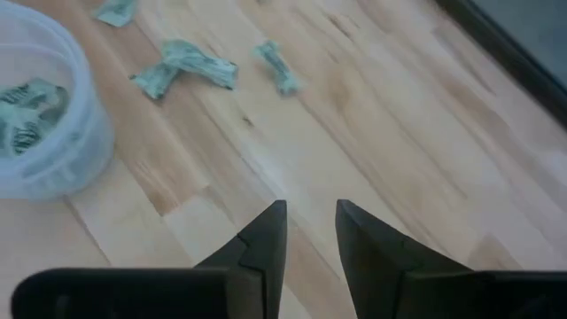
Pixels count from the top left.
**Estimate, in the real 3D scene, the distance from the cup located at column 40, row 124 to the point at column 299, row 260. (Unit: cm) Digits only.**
20.5

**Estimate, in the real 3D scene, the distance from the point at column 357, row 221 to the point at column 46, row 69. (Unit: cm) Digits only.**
22.2

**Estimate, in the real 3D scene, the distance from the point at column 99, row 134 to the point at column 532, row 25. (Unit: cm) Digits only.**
49.2

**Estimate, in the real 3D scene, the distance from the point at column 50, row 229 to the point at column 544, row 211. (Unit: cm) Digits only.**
43.4

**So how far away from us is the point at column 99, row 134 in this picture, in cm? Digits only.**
19.9

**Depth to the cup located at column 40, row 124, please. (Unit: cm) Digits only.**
18.9

